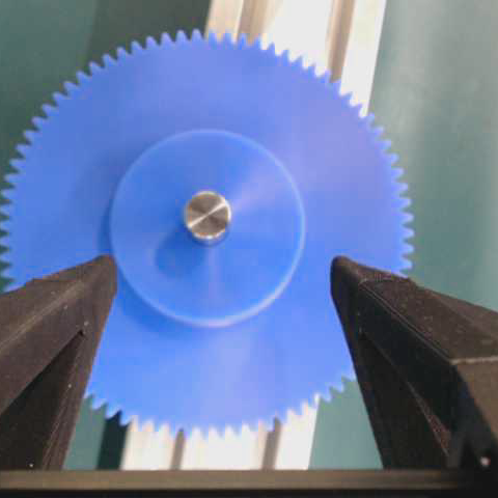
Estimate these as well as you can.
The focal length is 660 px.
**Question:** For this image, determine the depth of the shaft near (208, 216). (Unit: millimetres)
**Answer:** 144 millimetres

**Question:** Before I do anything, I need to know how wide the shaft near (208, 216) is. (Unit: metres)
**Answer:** 0.010 metres

